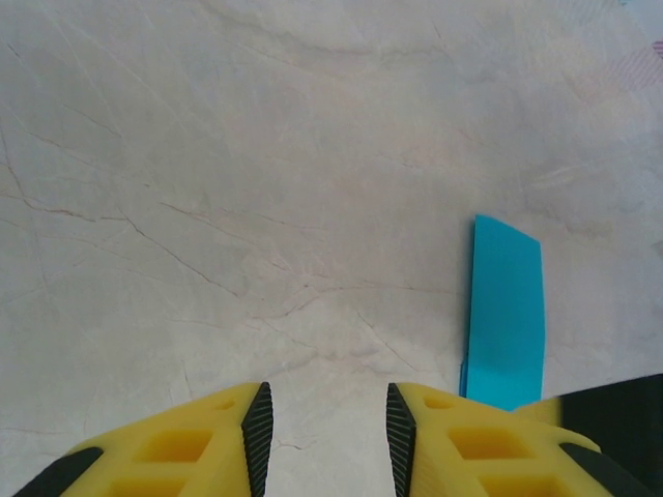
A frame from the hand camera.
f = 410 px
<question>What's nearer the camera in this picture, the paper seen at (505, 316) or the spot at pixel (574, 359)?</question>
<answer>The paper seen at (505, 316)</answer>
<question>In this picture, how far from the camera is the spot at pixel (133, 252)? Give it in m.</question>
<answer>Roughly 0.173 m</answer>
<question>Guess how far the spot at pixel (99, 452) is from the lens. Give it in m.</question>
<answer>Roughly 0.061 m</answer>
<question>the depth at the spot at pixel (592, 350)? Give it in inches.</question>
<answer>Roughly 14.6 in</answer>
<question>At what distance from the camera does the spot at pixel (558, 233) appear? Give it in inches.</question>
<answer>Roughly 14.3 in</answer>
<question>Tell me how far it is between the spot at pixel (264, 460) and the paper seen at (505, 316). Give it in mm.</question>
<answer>Roughly 265 mm</answer>
